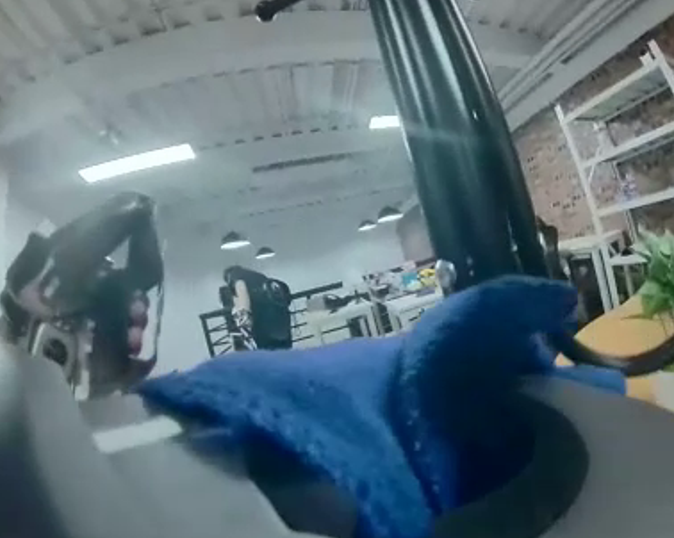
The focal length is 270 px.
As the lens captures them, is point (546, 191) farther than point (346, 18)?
Yes

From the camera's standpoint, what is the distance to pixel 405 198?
4972mm

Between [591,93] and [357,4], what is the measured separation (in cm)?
238.0

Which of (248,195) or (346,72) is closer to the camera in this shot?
(346,72)

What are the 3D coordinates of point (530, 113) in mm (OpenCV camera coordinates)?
(2246, -1864, 2317)

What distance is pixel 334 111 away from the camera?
303.7 cm

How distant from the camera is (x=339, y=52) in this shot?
1659 mm

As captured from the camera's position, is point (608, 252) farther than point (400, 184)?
No

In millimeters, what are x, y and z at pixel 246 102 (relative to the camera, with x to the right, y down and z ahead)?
(-1056, -1690, 2618)

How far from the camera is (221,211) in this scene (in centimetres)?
478.9

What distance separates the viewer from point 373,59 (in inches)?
83.57

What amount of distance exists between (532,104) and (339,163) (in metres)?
2.964

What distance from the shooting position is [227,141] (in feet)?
11.074

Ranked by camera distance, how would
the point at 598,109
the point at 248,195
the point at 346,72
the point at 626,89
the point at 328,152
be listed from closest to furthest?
the point at 626,89
the point at 598,109
the point at 346,72
the point at 328,152
the point at 248,195

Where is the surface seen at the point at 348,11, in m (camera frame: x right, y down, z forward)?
(-0.062, -1.927, 1.541)

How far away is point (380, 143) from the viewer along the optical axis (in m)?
3.517

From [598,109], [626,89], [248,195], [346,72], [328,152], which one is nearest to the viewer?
[626,89]

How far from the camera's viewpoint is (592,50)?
1.224 m

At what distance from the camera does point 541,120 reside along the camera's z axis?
2.214 metres

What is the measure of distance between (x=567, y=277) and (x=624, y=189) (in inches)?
36.88

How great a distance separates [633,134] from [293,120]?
3732 mm

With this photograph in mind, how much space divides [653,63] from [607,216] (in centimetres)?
164.1

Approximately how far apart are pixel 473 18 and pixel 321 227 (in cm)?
403.5
